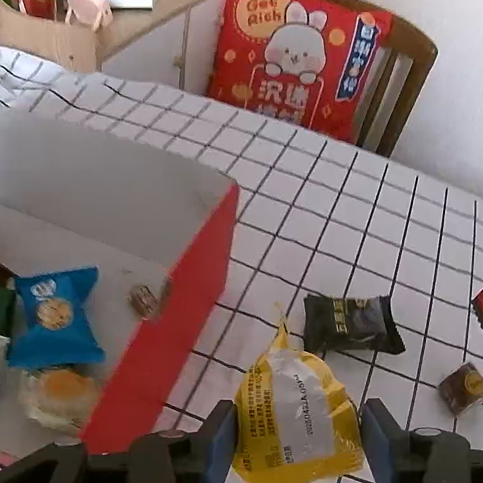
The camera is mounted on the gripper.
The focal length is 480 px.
Q1. Could you tell me whether the black packet near (x=334, y=323) would fit into a gap 5.5 centimetres wide? Return a boolean.
A1. true

Q2. Give an estimate of the overall length of the black packet near (x=334, y=323). (in cm)
A2. 6.9 centimetres

Q3. I'd like the distance from the camera to the black packet near (x=334, y=323). (in cm)
A3. 34.5 centimetres

Q4. Which one is less deep in the scene, the red rabbit cushion near (x=295, y=55) or the yellow packet near (x=298, y=428)?
A4. the yellow packet

Q5. How far off is the black packet near (x=334, y=323) from the red rabbit cushion near (x=295, y=55)? (in cm)
A5. 76.4 centimetres

